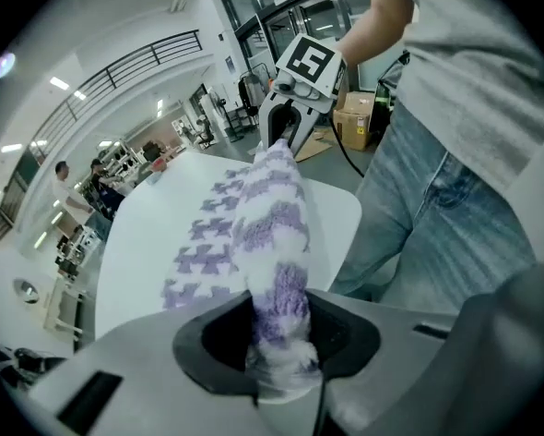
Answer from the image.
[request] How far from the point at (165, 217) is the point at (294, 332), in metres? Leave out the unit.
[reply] 0.392
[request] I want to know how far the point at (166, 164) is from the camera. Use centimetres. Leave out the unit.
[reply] 71.8
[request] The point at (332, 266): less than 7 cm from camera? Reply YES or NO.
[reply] NO
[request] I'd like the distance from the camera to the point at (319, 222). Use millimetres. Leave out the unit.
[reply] 205
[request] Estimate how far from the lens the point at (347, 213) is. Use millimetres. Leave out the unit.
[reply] 203
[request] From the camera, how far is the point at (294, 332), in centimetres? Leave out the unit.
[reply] 6.3
